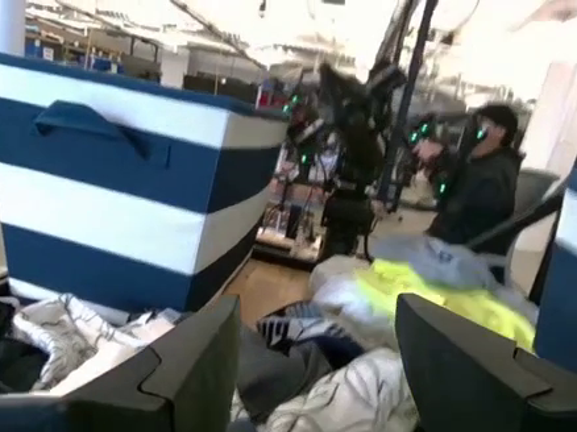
> Am I to the right of the dark grey garment at (277, 376), meaning I should slide left? True or false?
True
> which way in the cam pic up or down so the jaws face the dark grey garment at (277, 376)
Down
> Is the dark grey garment at (277, 376) still farther away than 10 inches along the line the tool tip is pointing? True or false?
False
